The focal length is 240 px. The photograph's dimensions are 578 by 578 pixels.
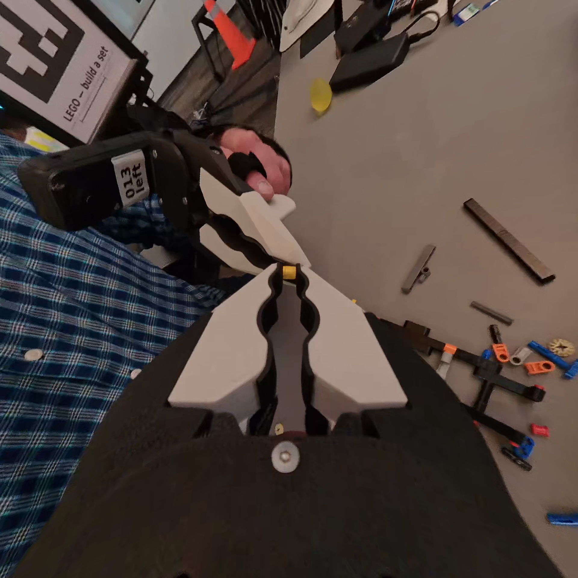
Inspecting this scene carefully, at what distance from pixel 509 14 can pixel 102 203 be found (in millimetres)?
489

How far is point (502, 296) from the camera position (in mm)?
211

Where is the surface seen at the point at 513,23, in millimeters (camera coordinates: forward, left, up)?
(282, -261, 309)

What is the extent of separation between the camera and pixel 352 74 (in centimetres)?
42.1

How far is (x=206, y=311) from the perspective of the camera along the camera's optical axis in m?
0.353

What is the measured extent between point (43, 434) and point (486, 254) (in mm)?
413

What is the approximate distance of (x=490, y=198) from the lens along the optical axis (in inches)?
9.44

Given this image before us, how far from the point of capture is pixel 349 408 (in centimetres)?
6.5

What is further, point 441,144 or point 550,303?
point 441,144

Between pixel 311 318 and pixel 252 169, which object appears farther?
pixel 252 169

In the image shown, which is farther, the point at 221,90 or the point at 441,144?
the point at 221,90

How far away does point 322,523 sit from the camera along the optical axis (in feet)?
0.135

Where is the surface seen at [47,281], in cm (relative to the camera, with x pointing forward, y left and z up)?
(22.3, 22.2, 0.6)

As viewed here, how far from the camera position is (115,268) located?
27.0 cm

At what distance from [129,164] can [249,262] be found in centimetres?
11.7

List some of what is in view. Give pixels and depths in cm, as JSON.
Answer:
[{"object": "black frame assembly", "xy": [488, 372], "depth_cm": 19.5}]

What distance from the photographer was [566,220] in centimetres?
20.1

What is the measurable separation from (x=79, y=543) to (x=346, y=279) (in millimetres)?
295
